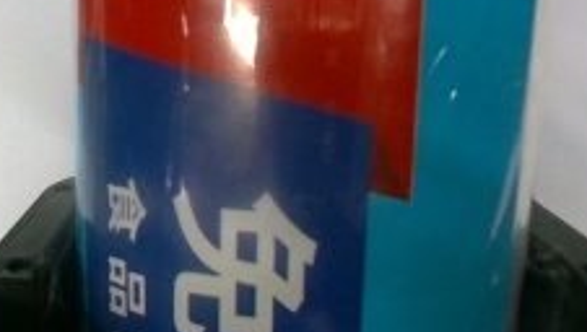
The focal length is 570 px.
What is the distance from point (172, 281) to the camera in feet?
0.184

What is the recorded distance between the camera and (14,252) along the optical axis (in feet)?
0.227

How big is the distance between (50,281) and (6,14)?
0.149 meters

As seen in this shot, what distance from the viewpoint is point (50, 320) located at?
0.066 m

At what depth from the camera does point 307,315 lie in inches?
2.17

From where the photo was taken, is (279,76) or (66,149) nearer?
(279,76)

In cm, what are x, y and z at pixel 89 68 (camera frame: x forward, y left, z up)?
(6.1, 2.3, 1.1)

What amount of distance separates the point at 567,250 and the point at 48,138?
15.2 centimetres

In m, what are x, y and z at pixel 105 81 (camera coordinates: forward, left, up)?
(0.059, 0.020, 0.009)

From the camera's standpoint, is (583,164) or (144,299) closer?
(144,299)

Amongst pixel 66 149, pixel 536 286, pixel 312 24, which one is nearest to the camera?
pixel 312 24

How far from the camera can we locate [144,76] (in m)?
0.056

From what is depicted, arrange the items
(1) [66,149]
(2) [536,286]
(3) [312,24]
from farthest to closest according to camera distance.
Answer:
(1) [66,149]
(2) [536,286]
(3) [312,24]

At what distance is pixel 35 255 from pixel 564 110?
173 millimetres

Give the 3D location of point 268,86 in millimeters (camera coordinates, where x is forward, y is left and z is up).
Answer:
(52, 2, 7)

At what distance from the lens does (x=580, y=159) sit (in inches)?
7.44

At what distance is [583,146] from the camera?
190 mm

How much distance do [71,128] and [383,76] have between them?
14.9cm

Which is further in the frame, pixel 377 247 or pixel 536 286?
pixel 536 286

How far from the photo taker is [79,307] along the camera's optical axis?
0.231 feet

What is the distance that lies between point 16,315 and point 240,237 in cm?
3.3

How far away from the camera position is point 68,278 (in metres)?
0.070
